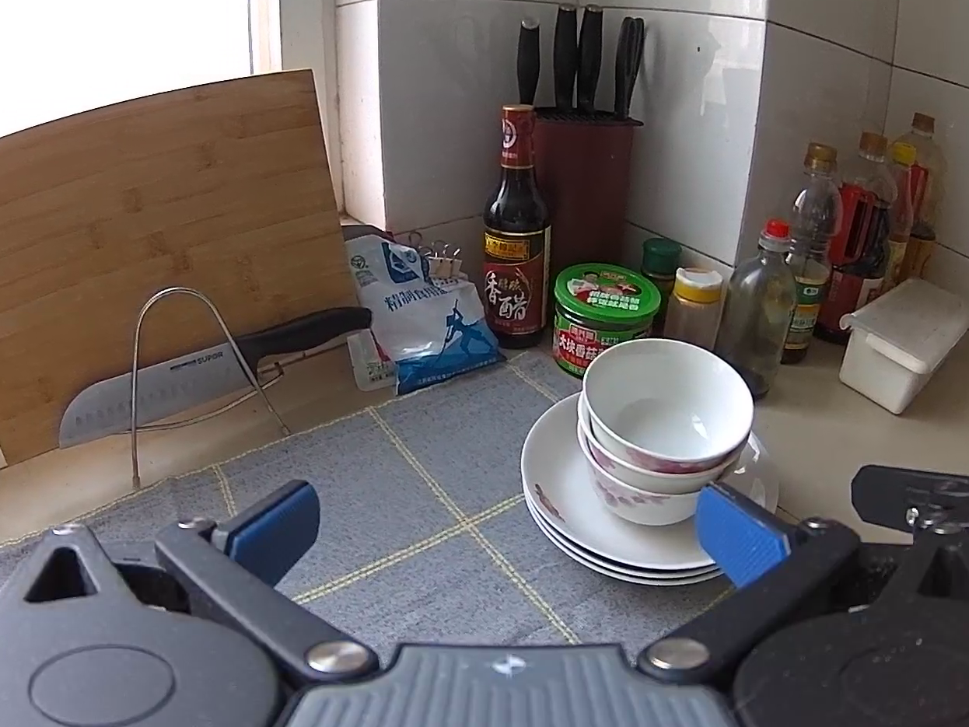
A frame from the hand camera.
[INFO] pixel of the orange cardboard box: No orange cardboard box visible.
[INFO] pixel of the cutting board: (127,239)
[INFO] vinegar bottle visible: Yes.
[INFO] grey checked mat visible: Yes.
